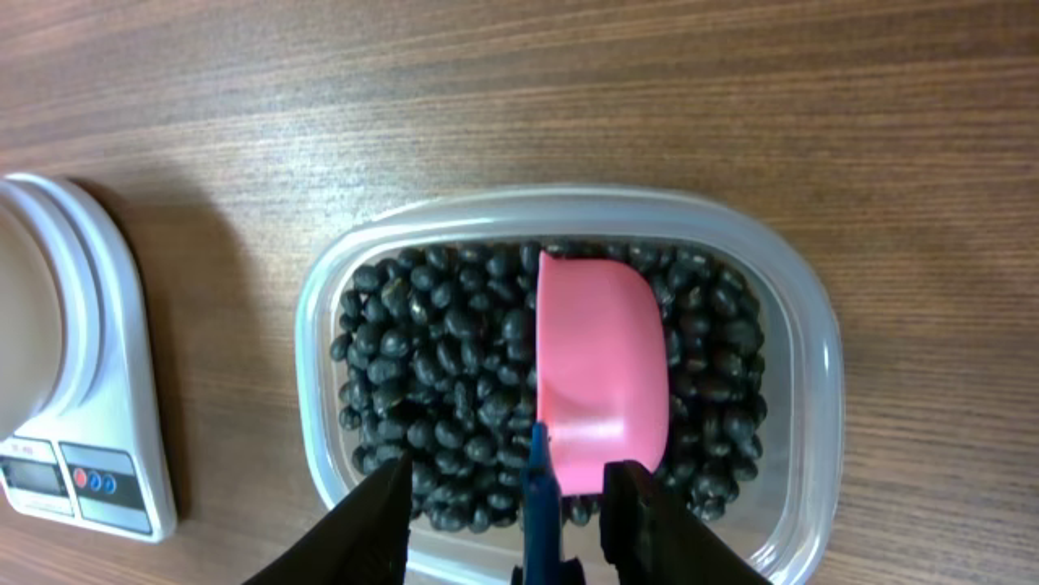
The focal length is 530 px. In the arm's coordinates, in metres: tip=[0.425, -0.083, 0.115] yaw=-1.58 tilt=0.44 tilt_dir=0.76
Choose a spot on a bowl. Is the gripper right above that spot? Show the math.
Bowl: pixel (773, 527)
Where the gripper would land: (568, 406)
Offset right in the picture ≈ 0.052 m
Offset up in the picture ≈ -0.032 m
Picture right, in the arm's axes = (cos(yaw), sin(yaw)) = (cos(-1.58), sin(-1.58)) = (-0.009, -1.000)
Picture up, in the arm's axes = (-sin(yaw), cos(yaw)) = (1.000, -0.009)
Move = offset right * picture right + offset up * picture up = 0.052 * (-0.009, -1.000) + (-0.032) * (1.000, -0.009) = (-0.032, -0.052) m
Goal = tip + move = (0.425, -0.083) + (-0.032, -0.052) = (0.393, -0.135) m
Distance to move = sqrt((-0.032)^2 + (-0.052)^2) = 0.061 m
Lined up (within 0.02 m)? 0.061 >= 0.02, so no
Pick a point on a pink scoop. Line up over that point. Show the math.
Pink scoop: pixel (601, 332)
Where the gripper would land: (568, 406)
Offset right in the picture ≈ 0.006 m
Offset up in the picture ≈ 0.018 m
Picture right, in the arm's axes = (cos(yaw), sin(yaw)) = (cos(-1.58), sin(-1.58)) = (-0.009, -1.000)
Picture up, in the arm's axes = (-sin(yaw), cos(yaw)) = (1.000, -0.009)
Move = offset right * picture right + offset up * picture up = 0.006 * (-0.009, -1.000) + 0.018 * (1.000, -0.009) = (0.018, -0.006) m
Goal = tip + move = (0.425, -0.083) + (0.018, -0.006) = (0.443, -0.089) m
Distance to move = sqrt(0.018^2 + (-0.006)^2) = 0.019 m
Lined up to begin with (within 0.02 m)? 0.019 < 0.02, so yes
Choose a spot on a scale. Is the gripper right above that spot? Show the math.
Scale: pixel (85, 476)
Where the gripper would land: (568, 406)
Offset right in the picture ≈ -0.316 m
Offset up in the picture ≈ -0.106 m
Picture right, in the arm's axes = (cos(yaw), sin(yaw)) = (cos(-1.58), sin(-1.58)) = (-0.009, -1.000)
Picture up, in the arm's axes = (-sin(yaw), cos(yaw)) = (1.000, -0.009)
Move = offset right * picture right + offset up * picture up = -0.316 * (-0.009, -1.000) + (-0.106) * (1.000, -0.009) = (-0.103, 0.317) m
Goal = tip + move = (0.425, -0.083) + (-0.103, 0.317) = (0.322, 0.234) m
Distance to move = sqrt((-0.103)^2 + 0.317^2) = 0.333 m
Lined up (within 0.02 m)? 0.333 >= 0.02, so no
